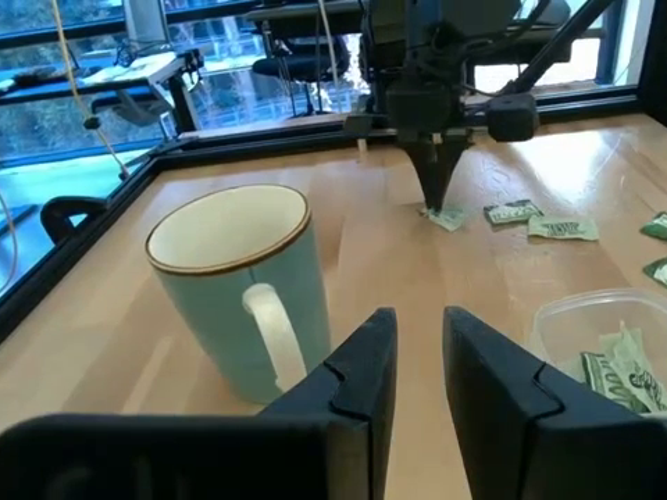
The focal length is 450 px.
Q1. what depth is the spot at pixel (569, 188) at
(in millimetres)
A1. 463 mm

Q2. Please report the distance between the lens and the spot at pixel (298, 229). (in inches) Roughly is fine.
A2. 10 in

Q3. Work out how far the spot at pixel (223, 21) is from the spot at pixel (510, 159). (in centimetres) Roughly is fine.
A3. 331 cm

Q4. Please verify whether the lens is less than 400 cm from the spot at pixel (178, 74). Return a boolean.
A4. True

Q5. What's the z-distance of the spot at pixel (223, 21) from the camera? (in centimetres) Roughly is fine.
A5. 331 cm

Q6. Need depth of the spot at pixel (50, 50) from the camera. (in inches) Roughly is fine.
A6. 127 in

